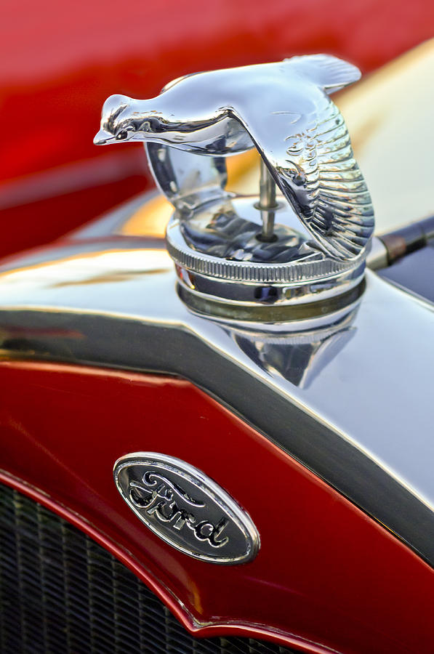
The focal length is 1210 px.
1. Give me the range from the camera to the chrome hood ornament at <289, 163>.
16.1 inches
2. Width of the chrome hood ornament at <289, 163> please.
3.6 inches
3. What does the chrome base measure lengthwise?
3.0 inches
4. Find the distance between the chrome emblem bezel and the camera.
17.4 inches
